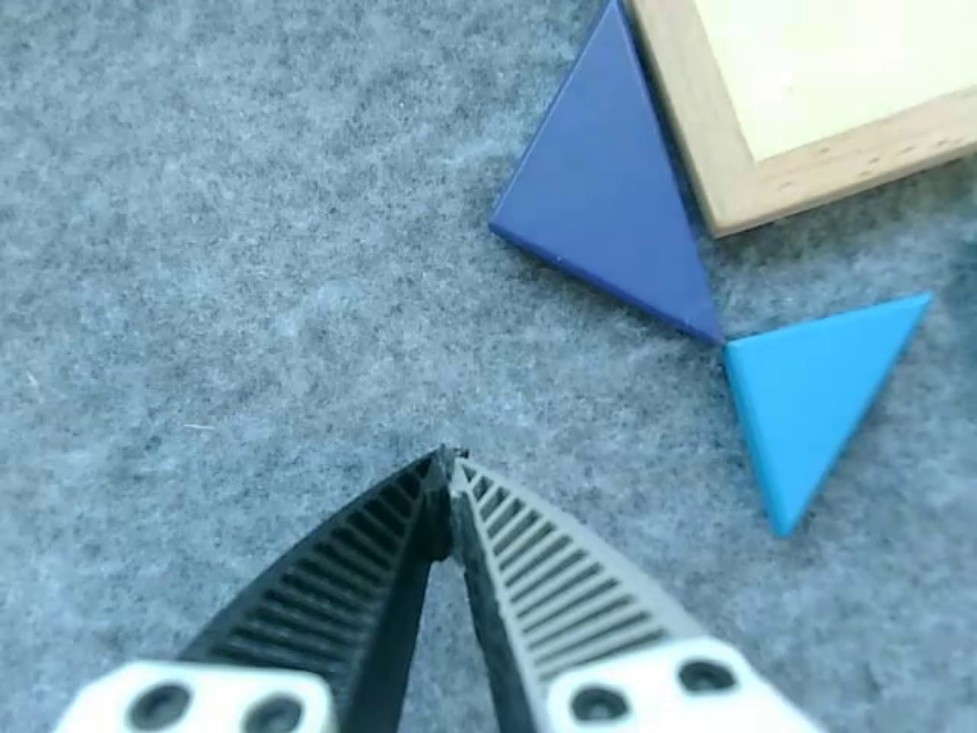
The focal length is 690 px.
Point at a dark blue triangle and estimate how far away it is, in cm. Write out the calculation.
Position in the image: (591, 202)
Opposite edges: (490, 225), (671, 169)
Size in the image = √((671 − 490)² + (225 − 169)²) = 189 px
True size ≈ 3.3 cm
Depth = focal length × true size / size in the image = 690 × 3.3 / 189 = 12.0 cm
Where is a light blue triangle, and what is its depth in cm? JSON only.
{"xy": [805, 381], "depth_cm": 11.4}
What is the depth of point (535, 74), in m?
0.135
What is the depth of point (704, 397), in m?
0.126
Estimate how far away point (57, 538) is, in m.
0.147
